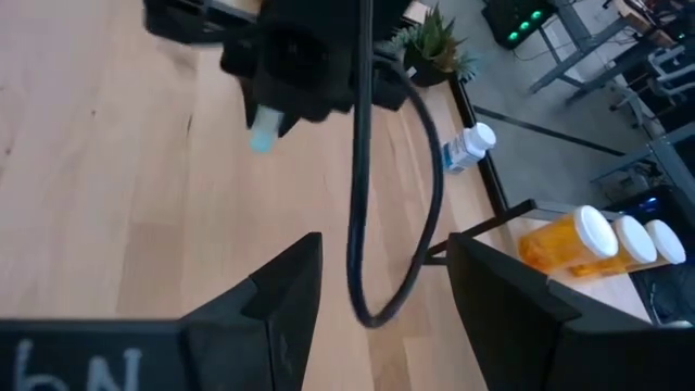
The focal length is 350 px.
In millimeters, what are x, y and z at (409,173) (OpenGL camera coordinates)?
(93, 32, -538)

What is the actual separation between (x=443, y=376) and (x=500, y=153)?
2.29 m

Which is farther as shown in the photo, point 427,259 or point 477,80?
point 477,80

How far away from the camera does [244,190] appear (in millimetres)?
390

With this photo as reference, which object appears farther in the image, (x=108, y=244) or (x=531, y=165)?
(x=531, y=165)

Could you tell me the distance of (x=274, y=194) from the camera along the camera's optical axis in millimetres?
406

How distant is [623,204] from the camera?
102.16 inches

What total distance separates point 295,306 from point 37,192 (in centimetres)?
33.2

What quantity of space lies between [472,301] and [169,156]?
36.0 cm

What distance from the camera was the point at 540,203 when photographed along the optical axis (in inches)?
13.16

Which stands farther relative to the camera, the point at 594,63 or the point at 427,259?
the point at 594,63

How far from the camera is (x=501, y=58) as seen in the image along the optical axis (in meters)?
3.23

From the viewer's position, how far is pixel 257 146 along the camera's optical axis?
0.34 metres

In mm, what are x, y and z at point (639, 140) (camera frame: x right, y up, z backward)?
(3385, 625, -4050)

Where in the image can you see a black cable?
(359, 217)

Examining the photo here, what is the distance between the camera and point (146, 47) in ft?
1.35

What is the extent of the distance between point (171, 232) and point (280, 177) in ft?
0.45

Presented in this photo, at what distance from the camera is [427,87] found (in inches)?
26.61
